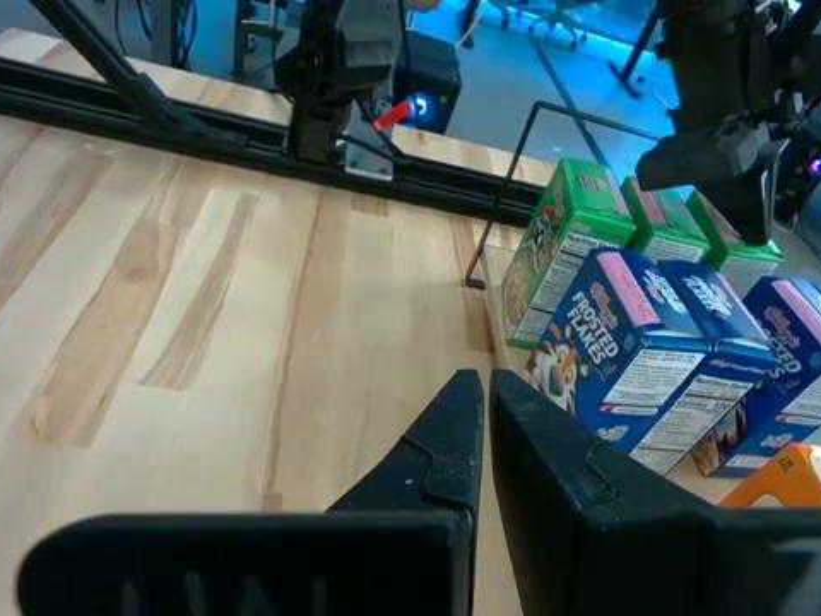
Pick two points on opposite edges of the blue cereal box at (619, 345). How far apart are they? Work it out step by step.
Physical size ≈ 7.8 cm
Endpoints: (562, 303), (677, 388)
Apparent size = √((677 - 562)² + (388 - 303)²) = 143 px
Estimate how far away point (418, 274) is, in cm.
51.8
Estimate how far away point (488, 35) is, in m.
4.10
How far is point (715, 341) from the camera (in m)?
0.27
